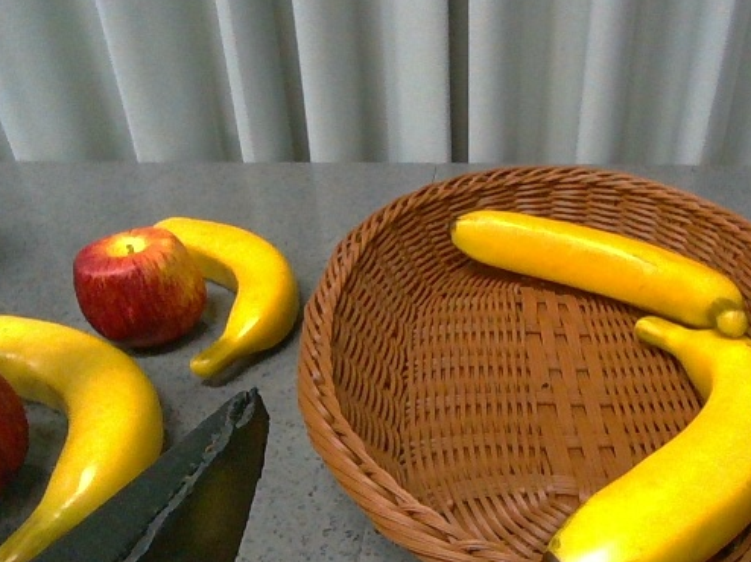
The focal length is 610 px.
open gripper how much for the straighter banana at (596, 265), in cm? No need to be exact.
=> 4 centimeters
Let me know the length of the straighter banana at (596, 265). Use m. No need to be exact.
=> Probably 0.18 meters.
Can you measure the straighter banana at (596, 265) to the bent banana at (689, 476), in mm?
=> That's roughly 172 millimeters.
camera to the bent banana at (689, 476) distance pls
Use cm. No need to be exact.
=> 22 centimeters or so.
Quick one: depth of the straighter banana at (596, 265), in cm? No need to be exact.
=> The camera is 37 centimeters from the straighter banana at (596, 265).
